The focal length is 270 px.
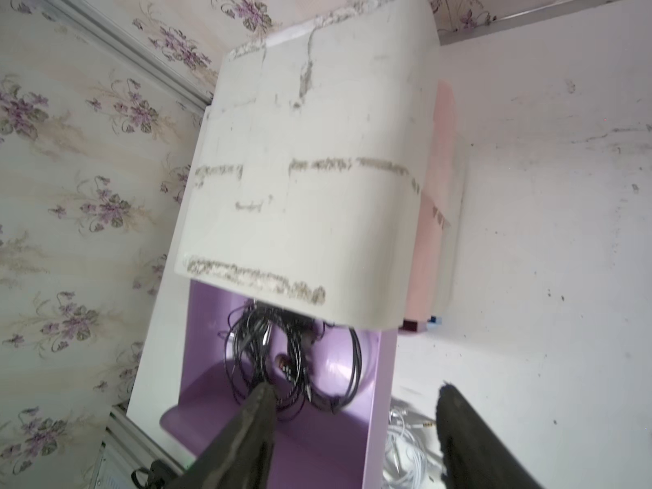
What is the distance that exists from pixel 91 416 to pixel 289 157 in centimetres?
78.6

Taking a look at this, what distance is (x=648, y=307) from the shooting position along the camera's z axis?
8.88 inches

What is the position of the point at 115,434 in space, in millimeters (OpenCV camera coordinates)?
(-454, 385, 643)

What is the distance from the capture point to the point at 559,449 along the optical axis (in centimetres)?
24.2

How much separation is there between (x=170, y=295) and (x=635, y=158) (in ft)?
2.565

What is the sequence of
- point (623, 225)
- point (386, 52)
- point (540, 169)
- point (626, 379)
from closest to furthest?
1. point (386, 52)
2. point (626, 379)
3. point (623, 225)
4. point (540, 169)

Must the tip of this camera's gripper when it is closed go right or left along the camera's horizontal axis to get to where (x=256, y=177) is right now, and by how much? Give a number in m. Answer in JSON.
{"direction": "left", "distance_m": 0.057}

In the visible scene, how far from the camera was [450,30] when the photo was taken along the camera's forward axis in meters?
0.405

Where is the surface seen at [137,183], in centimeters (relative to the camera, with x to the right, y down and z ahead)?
(-43.3, -13.2, 67.6)

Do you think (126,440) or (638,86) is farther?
(126,440)

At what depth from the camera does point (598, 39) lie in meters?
0.286

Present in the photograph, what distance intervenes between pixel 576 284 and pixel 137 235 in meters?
0.817

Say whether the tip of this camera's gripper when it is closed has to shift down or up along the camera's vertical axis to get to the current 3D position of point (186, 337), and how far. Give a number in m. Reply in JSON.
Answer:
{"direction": "down", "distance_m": 0.035}

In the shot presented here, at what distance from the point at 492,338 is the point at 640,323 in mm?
125

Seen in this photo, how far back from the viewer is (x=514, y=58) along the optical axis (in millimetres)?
333

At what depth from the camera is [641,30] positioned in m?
0.266

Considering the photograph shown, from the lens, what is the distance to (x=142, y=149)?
67.6 centimetres

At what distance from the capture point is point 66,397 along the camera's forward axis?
0.617 m

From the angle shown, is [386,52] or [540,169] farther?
[540,169]

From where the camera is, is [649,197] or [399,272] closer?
[399,272]

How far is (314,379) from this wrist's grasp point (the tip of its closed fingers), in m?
0.149

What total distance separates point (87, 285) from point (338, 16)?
71.1 cm

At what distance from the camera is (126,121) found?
0.647 m

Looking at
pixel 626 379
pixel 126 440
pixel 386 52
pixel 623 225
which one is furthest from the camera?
pixel 126 440

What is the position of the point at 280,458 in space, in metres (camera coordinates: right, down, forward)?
(-0.034, 0.155, 0.219)

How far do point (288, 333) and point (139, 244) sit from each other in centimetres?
61.1

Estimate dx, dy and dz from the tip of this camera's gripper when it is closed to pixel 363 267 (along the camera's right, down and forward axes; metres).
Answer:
(0.012, -0.038, 0.057)
